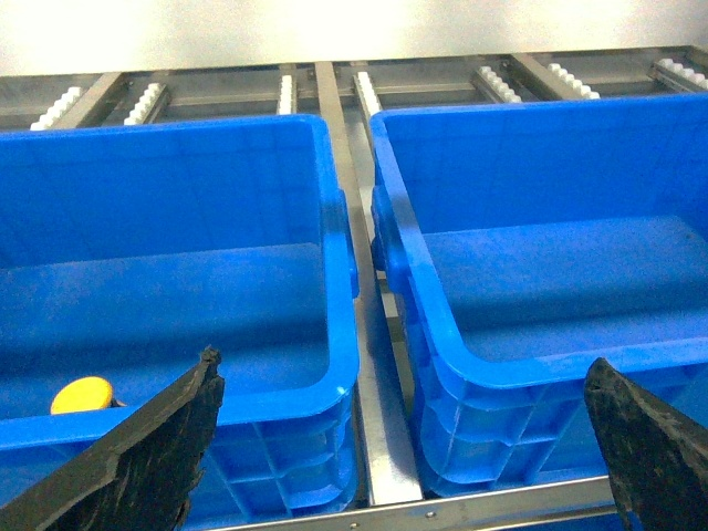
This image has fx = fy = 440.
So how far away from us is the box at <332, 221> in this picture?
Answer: 12.3 in
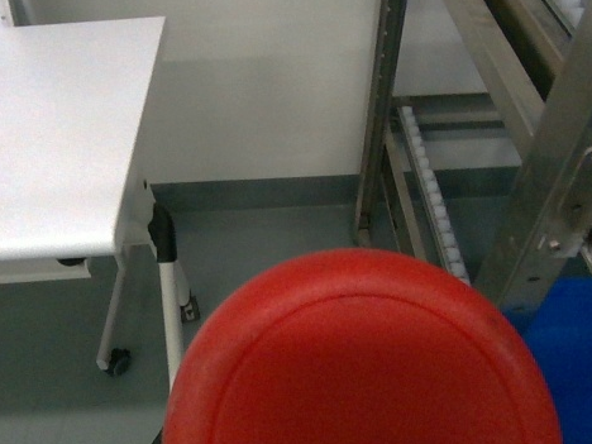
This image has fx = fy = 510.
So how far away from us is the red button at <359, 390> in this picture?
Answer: 2.8 in
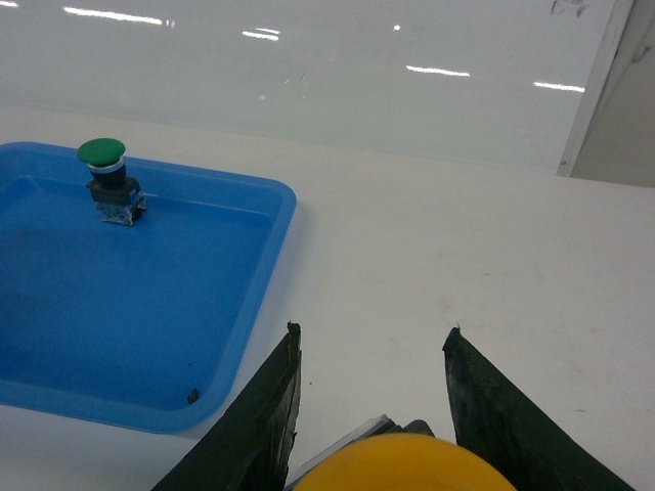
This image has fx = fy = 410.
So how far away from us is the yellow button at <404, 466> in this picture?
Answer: 2.4 in
